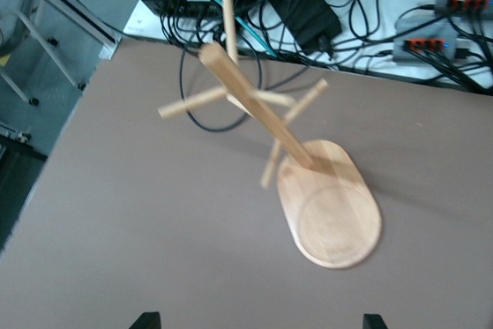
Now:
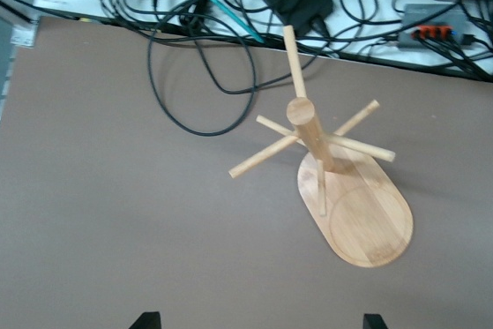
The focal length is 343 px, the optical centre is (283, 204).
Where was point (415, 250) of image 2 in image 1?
[381, 258]
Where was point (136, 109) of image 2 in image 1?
[166, 107]
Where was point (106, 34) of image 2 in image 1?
[160, 50]
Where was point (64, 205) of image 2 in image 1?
[94, 180]
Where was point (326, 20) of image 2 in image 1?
[334, 39]
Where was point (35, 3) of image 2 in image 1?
[124, 31]
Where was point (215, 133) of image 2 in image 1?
[221, 130]
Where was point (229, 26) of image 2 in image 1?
[252, 43]
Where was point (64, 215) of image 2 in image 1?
[92, 188]
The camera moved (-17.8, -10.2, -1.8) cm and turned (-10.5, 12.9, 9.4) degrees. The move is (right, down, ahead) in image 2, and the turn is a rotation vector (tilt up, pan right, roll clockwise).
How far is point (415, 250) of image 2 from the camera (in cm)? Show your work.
Match in image 1: (381, 258)
Lens distortion: small
With the camera's turn undone = (381, 258) rotated by (10.5, -12.9, -9.4) degrees = (303, 184)
Shift in x = 303 - 415 = -112 px
Pixels from centre = 303 - 283 = 20 px
Depth = (focal length * move right - pixels from centre * move ahead) / shift = (343 * (-17.8) - 20 * (-1.8)) / (-112) = (-6105.4 - (-36)) / (-112) = -6069.4 / (-112) = 54.2 cm
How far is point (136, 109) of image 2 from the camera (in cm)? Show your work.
Match in image 1: (166, 107)
Lens distortion: small
With the camera's turn undone = (166, 107) rotated by (10.5, -12.9, -9.4) degrees = (34, 50)
Shift in x = 34 - 136 = -102 px
Pixels from centre = 34 - 283 = -249 px
Depth = (focal length * move right - pixels from centre * move ahead) / shift = (343 * (-17.8) - (-249) * (-1.8)) / (-102) = (-6105.4 - 448.2) / (-102) = -6553.6 / (-102) = 64.3 cm
